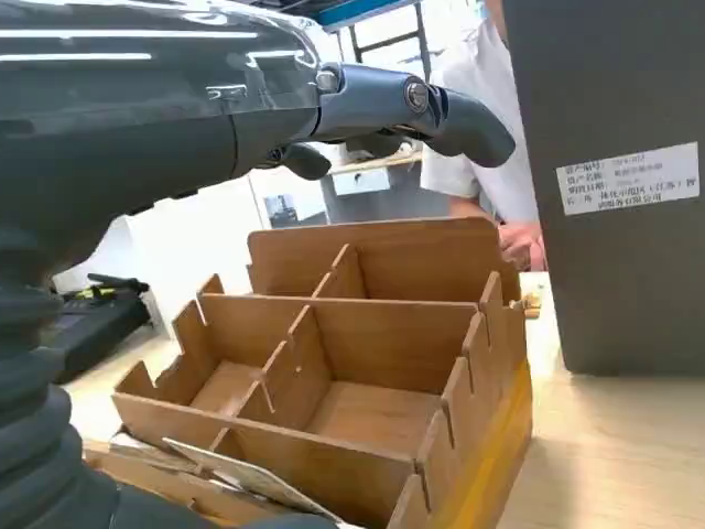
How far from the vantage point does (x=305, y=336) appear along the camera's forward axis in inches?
10.39

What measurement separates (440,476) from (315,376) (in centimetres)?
11.1

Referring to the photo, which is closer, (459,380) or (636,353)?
(459,380)

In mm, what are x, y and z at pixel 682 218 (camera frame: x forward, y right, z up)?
(233, 173, 24)

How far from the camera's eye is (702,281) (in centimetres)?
24.6

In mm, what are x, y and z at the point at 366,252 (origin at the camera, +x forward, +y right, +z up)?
(296, 9, 7)

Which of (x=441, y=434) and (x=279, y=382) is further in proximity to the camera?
(x=279, y=382)

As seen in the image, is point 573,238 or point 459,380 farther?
point 573,238

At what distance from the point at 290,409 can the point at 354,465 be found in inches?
3.05

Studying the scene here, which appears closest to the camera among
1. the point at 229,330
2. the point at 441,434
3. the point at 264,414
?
the point at 441,434

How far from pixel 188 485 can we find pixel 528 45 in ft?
0.839

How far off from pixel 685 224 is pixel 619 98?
0.077 metres

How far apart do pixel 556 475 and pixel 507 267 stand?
0.380ft

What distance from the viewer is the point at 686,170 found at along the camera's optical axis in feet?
0.723

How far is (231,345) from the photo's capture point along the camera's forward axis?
0.327 m

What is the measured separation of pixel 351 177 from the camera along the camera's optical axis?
2807 millimetres

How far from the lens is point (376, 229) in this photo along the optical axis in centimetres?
28.3

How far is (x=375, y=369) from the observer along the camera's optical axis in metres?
0.262

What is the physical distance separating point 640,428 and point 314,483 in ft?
0.634

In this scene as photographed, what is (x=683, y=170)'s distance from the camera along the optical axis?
22.1 cm

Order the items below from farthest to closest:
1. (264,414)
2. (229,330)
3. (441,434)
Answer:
(229,330) > (264,414) > (441,434)

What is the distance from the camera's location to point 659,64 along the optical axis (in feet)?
0.667

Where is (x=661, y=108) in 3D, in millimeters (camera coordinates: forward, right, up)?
(211, 147, 74)
